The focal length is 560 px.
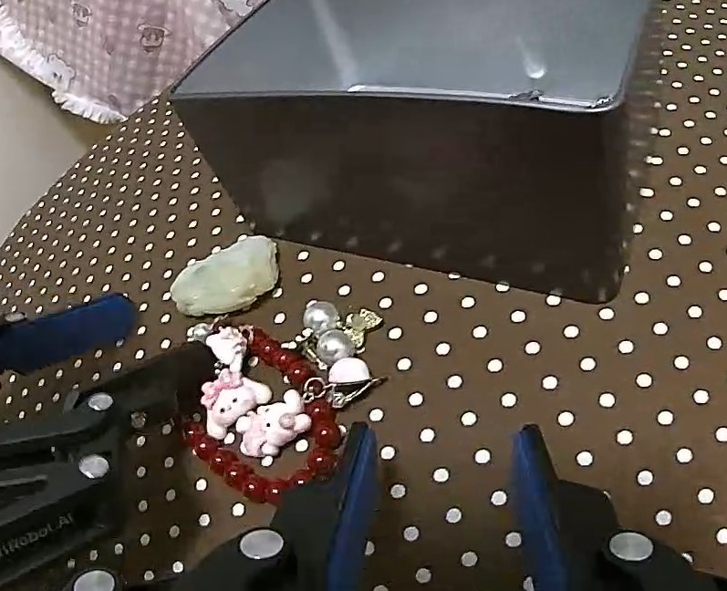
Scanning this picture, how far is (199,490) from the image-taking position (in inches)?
6.33

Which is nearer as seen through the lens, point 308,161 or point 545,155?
point 545,155

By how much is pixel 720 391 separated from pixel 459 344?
2.97 inches

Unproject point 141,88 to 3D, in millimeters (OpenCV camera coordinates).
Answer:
(-373, -336, 833)

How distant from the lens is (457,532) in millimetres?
130

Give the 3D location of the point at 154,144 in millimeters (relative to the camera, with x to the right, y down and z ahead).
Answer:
(-121, -85, 300)

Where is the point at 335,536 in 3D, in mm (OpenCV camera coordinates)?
(-5, 37, 83)

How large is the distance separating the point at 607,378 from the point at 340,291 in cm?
9.1

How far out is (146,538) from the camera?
15.7 cm

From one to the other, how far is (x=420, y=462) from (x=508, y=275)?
61mm

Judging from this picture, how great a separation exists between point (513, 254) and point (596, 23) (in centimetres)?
9.5

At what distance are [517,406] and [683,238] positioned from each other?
0.077 metres

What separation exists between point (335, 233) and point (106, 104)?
86.5 cm

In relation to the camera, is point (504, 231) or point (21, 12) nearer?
point (504, 231)

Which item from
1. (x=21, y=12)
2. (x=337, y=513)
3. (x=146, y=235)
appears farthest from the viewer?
(x=21, y=12)

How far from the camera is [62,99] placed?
0.842m

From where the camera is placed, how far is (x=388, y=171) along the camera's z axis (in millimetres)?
149

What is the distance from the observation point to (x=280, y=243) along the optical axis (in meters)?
0.213

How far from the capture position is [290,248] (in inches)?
8.24

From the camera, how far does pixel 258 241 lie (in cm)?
20.5

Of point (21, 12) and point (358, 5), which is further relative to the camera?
point (21, 12)

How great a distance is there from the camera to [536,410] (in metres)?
0.142

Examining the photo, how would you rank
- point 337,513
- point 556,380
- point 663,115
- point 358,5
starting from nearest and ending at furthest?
point 337,513
point 556,380
point 663,115
point 358,5
